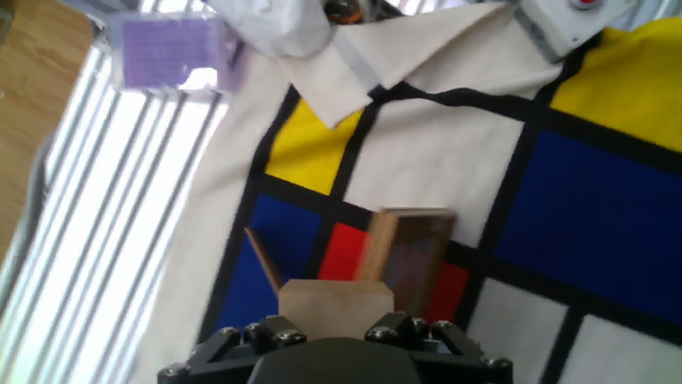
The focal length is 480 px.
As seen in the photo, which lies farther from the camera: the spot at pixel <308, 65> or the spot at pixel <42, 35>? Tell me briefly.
The spot at pixel <42, 35> is more distant.

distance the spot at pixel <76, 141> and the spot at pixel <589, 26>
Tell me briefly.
Roughly 61.5 centimeters in a straight line.

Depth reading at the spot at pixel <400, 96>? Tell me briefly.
Maybe 56.1 centimeters.

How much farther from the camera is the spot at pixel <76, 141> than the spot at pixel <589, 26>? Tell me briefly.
16.0 centimeters, approximately.

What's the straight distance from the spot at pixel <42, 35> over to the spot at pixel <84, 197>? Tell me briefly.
119.3 centimeters

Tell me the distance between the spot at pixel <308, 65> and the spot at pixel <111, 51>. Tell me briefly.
Roughly 23.0 centimeters in a straight line.

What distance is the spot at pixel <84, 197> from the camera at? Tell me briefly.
That's 63.1 centimeters.

